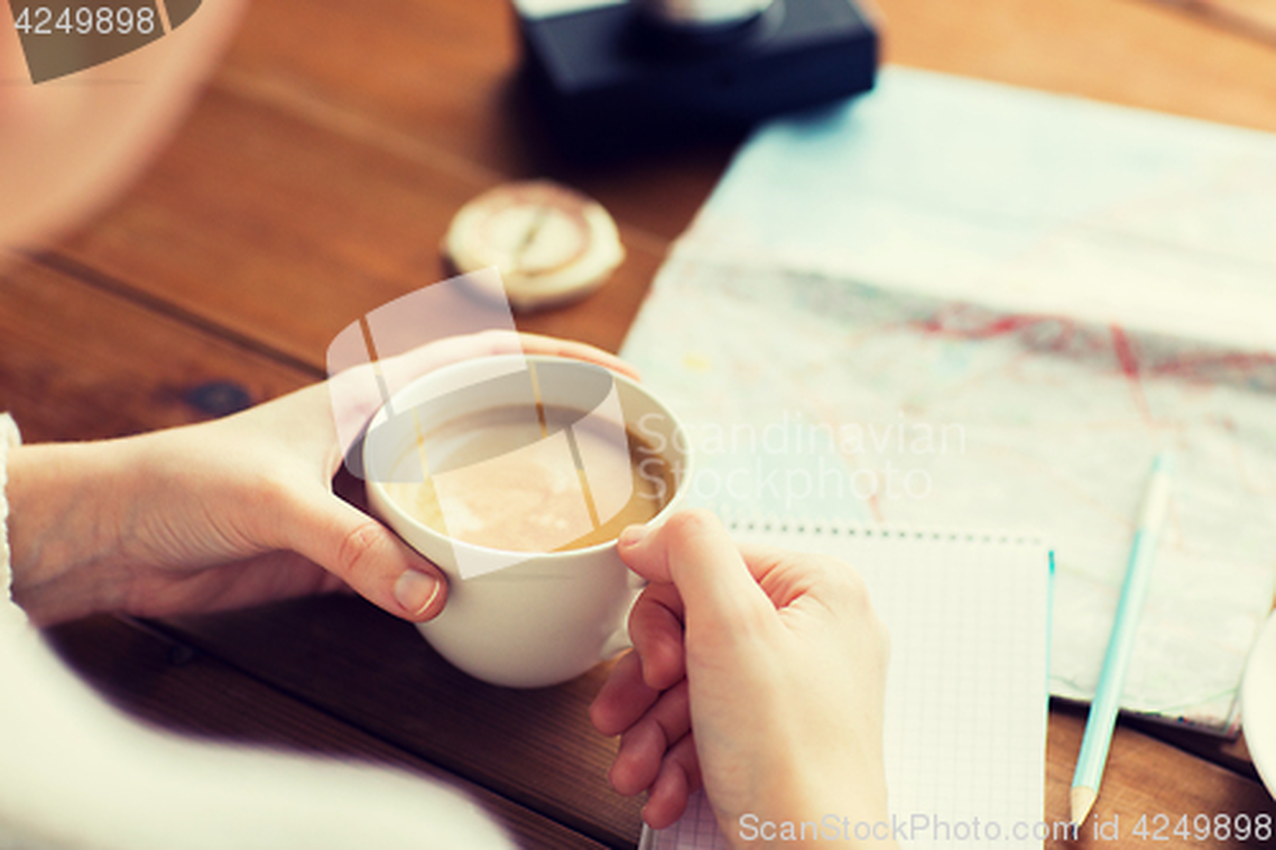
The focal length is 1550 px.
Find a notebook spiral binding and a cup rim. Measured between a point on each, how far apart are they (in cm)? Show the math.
Notebook spiral binding: at (874, 529), depth ≈ 50.7 cm
Cup rim: at (524, 555), depth ≈ 40.7 cm
Gap across the image ≈ 10.7 cm
Depth gap = 50.7 − 40.7 = 10.0 cm
Total distance = √(gap across the image² + depth gap²) = √(10.7² + 10.0²) = 14.6 cm
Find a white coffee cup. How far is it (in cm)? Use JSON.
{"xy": [524, 585], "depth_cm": 41.3}
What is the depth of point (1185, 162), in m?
0.679
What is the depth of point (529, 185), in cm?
66.3
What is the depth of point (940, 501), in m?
0.532
